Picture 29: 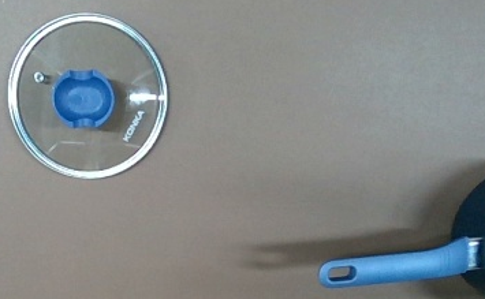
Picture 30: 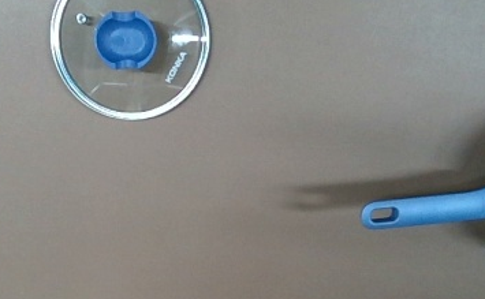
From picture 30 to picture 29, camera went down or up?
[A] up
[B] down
A

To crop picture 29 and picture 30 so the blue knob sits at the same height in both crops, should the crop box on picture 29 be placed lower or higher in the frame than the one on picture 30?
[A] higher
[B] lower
B

